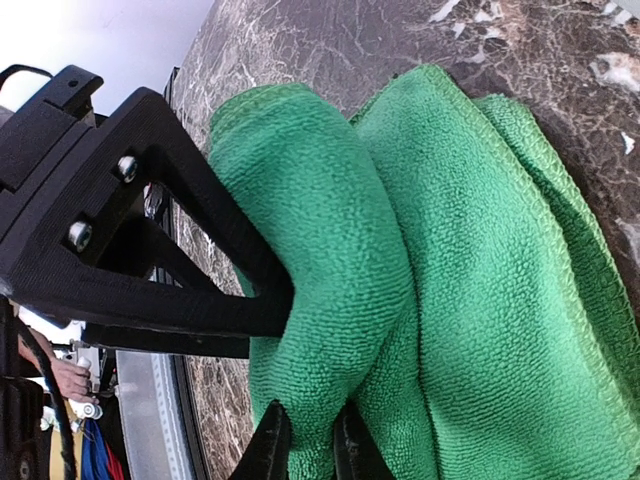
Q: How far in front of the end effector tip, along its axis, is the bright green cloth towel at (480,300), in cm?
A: Roughly 0.6 cm.
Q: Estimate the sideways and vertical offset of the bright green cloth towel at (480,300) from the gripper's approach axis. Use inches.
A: Shift 1.8 in right and 1.5 in up.
